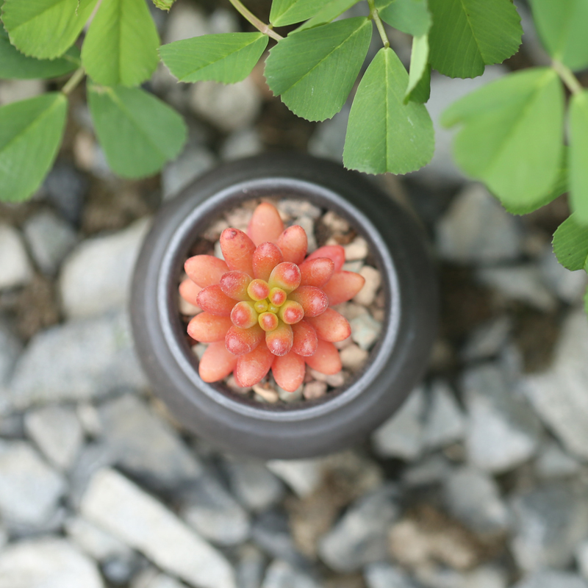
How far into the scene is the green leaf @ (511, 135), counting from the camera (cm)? 14.9
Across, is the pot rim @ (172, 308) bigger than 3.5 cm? Yes
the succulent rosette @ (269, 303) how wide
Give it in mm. 36
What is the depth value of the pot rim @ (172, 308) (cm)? 20.1
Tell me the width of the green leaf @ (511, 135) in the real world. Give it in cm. 2.3
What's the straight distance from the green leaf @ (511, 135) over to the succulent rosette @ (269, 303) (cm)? 5.9
